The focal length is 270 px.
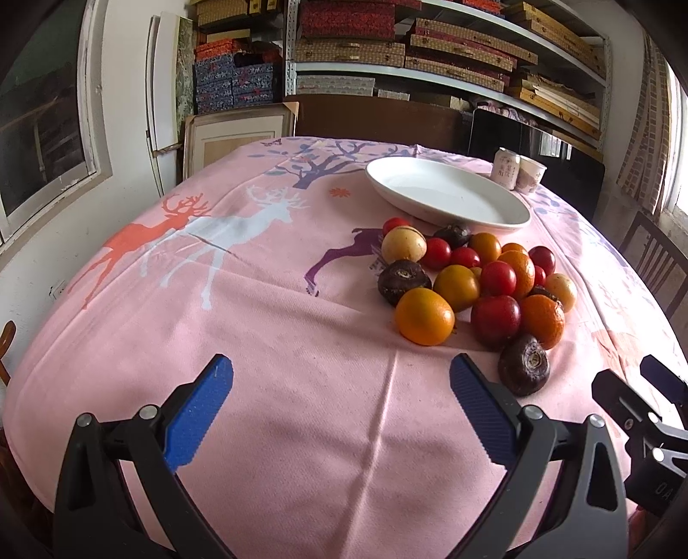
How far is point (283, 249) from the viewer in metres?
0.252

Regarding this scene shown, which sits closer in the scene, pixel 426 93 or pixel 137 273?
pixel 137 273

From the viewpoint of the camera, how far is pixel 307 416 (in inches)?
5.08

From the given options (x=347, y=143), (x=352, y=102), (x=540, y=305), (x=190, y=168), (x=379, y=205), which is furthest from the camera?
(x=190, y=168)

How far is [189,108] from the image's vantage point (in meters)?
1.135

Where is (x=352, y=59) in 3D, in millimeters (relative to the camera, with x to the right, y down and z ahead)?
(57, -1070, 926)

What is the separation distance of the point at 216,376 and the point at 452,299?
16.1 cm

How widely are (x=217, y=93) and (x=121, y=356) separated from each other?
1.609 metres

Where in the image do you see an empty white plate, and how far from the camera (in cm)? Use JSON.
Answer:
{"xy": [447, 194], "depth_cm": 39.0}

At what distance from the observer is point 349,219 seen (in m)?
0.308

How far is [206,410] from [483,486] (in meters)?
0.137

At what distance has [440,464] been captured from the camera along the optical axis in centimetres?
10.5

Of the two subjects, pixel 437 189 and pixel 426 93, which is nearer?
pixel 437 189

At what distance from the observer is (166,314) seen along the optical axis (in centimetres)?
17.1

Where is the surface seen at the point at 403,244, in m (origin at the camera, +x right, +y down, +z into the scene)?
(0.053, -0.033, 0.217)

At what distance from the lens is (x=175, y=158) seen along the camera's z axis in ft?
3.897

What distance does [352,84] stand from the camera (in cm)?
105.6
